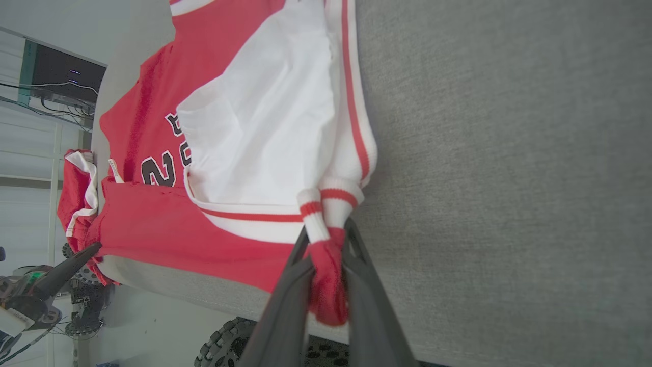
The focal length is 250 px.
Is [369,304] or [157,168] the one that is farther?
[157,168]

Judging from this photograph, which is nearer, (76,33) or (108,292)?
(76,33)

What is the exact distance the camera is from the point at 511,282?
0.089m

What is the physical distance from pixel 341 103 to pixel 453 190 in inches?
2.42

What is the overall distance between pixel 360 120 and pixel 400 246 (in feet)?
0.197

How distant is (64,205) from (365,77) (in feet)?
2.140

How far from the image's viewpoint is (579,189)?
0.079 metres

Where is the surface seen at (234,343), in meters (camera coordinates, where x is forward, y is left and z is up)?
(0.507, 0.183, -0.328)

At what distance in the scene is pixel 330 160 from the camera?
0.107 metres

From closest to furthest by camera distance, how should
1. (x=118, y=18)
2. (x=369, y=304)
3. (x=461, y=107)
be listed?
(x=369, y=304)
(x=461, y=107)
(x=118, y=18)

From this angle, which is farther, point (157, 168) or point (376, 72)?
point (157, 168)

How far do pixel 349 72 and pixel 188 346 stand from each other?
3.947 ft

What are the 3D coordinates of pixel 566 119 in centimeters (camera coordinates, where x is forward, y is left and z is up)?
(8.0, -8.1, 2.1)

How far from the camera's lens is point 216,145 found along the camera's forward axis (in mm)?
169

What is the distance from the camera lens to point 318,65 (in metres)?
0.121

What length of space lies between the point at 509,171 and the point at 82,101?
76.90 inches

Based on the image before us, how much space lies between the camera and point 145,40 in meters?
0.359

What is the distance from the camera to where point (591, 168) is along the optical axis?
0.077 metres

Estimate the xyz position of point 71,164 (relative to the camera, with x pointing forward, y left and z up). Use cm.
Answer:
(45.0, 47.0, 3.5)

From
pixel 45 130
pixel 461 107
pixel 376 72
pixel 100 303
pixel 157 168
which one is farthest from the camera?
pixel 45 130

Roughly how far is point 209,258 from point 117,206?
0.686 ft

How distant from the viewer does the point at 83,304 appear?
4.701 feet

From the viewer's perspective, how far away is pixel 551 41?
0.270 feet
